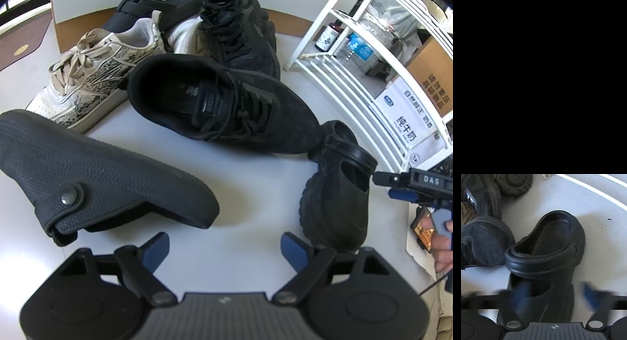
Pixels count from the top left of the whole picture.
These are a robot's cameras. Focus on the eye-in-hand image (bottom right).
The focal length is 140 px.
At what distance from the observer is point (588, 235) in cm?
27.4

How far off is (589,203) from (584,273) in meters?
0.170

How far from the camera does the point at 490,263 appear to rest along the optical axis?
0.276m

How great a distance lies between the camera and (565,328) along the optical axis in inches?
2.18

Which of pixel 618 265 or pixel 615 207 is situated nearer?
pixel 618 265

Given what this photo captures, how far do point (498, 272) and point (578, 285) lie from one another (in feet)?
0.622

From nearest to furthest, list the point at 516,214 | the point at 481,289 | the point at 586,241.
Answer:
the point at 586,241 → the point at 481,289 → the point at 516,214

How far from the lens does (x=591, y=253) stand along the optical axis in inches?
10.13

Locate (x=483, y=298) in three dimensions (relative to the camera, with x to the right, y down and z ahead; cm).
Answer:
(-3.9, 2.7, 8.2)

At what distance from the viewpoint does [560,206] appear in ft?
1.087

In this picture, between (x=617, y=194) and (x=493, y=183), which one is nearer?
(x=617, y=194)

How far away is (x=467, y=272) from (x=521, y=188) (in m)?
0.299

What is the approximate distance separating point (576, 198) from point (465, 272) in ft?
1.228

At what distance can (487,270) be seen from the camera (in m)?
0.341

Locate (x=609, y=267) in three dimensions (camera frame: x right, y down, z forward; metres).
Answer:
(0.119, 0.019, 0.234)

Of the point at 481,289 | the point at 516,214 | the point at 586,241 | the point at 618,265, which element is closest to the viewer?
the point at 618,265

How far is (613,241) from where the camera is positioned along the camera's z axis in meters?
0.249

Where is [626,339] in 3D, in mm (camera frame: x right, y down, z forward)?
(33, 35, 42)

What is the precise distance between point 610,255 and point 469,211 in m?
0.407

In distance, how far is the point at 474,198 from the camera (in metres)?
0.304

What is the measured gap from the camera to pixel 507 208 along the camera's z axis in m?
0.407

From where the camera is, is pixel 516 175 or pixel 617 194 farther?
pixel 516 175

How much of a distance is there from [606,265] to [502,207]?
353 millimetres
